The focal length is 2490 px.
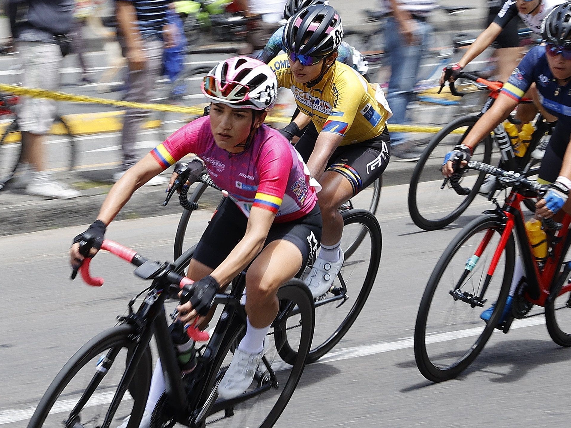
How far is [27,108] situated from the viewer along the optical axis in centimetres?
2019

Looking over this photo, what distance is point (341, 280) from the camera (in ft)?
46.5

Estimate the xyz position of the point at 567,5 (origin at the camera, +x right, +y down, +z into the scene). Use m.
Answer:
(1.60, -1.19, 14.25)

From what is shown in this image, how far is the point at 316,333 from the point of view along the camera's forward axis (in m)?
14.1

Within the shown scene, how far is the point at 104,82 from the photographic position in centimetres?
3166

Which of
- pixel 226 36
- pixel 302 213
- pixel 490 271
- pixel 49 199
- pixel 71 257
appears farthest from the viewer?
pixel 226 36

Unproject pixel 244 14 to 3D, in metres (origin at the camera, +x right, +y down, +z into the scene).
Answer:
(-0.40, -1.98, 24.68)

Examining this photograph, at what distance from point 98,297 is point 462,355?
361 cm

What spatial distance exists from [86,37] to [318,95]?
923 inches

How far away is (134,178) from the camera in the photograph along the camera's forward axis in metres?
10.3

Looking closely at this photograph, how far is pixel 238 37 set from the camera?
85.3 ft

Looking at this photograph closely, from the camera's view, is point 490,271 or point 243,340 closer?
point 243,340

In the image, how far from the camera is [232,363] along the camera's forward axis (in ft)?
35.2

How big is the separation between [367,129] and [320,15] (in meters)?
1.57

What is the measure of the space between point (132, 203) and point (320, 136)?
7.47 meters

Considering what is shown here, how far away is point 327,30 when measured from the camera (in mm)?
13094

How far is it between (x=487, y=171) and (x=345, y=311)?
6.97ft

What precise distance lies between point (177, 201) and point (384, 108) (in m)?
6.76

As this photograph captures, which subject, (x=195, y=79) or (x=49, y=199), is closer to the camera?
(x=49, y=199)

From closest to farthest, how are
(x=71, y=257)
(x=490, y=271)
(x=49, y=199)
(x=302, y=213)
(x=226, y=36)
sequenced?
(x=71, y=257), (x=302, y=213), (x=490, y=271), (x=49, y=199), (x=226, y=36)

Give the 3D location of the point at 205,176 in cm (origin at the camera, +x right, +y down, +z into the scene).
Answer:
(-44, -21, 1380)

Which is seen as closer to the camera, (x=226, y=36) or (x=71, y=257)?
(x=71, y=257)

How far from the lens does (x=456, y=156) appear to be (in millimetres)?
12933
